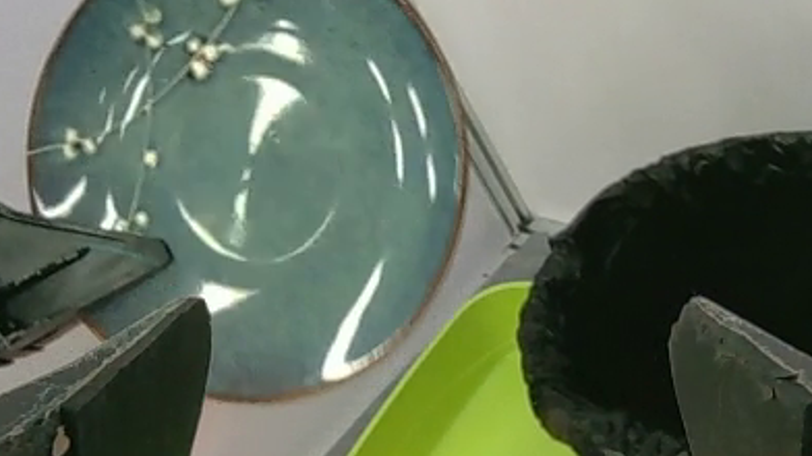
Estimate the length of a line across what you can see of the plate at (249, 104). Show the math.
Real size ≈ 20.9 cm
Opposite edges: (54, 48), (447, 267)
Size in pixels = sqrt((447 - 54)^2 + (267 - 48)^2) = 450 px
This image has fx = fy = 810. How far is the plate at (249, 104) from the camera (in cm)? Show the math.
Distance = focal length * real size / size in pixels = 810 * 20.9 / 450 = 37.6 cm
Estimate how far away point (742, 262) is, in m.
0.570
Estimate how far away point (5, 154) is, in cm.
72.3
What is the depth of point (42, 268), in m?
0.366
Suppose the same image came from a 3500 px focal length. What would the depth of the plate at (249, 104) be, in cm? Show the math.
Distance = focal length * real size / size in pixels = 3500 * 20.9 / 450 = 162.6 cm
